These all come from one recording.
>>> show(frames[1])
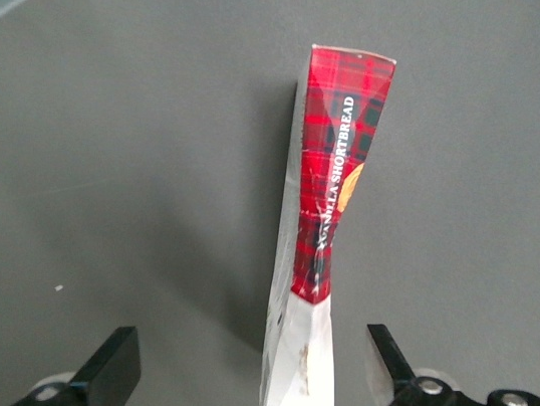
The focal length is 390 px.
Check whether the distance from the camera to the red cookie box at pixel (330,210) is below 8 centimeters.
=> no
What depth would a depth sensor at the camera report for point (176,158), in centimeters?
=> 28.6 centimeters
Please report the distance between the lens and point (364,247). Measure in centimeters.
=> 30.0 centimeters
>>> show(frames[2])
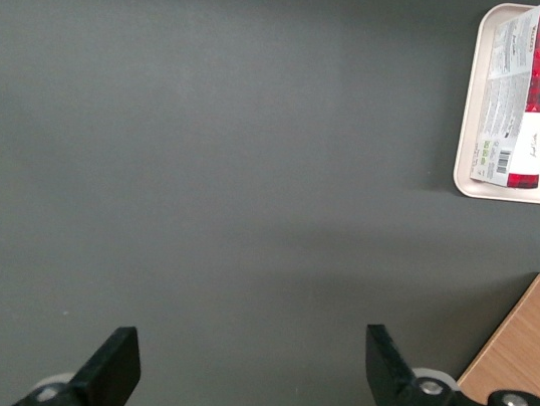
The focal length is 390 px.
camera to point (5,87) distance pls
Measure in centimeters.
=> 55.1 centimeters
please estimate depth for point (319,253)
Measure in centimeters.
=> 59.0 centimeters
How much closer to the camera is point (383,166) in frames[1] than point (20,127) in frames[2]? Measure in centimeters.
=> 26.8 centimeters
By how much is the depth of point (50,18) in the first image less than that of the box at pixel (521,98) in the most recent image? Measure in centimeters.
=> 18.5 centimeters
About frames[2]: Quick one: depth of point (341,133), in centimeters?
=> 55.6 centimeters
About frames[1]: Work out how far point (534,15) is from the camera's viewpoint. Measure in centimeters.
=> 28.4 centimeters
